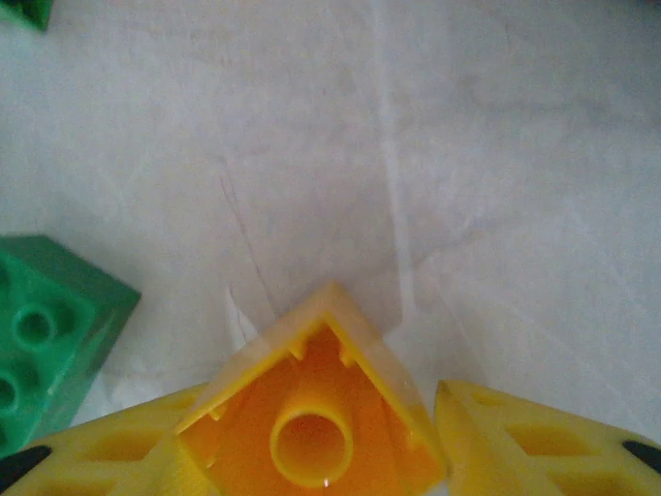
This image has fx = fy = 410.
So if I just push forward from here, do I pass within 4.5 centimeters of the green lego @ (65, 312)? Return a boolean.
false
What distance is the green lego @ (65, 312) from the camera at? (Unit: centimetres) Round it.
9
